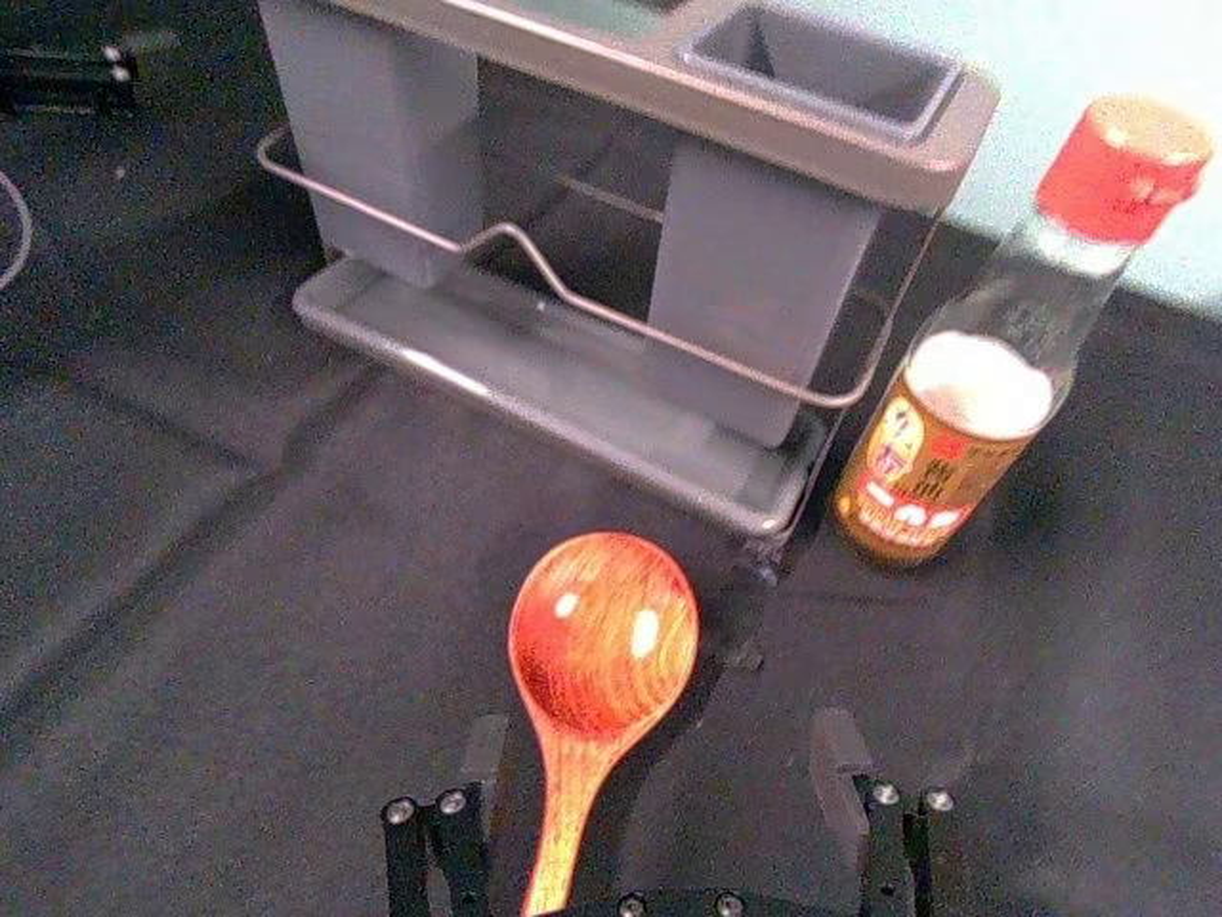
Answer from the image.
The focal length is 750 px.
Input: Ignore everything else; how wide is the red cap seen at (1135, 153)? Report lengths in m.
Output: 0.028
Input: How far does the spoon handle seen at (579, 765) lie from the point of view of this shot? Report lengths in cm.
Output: 22.1
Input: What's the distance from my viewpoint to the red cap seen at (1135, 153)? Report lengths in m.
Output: 0.168
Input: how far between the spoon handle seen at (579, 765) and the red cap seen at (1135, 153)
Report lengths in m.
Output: 0.210
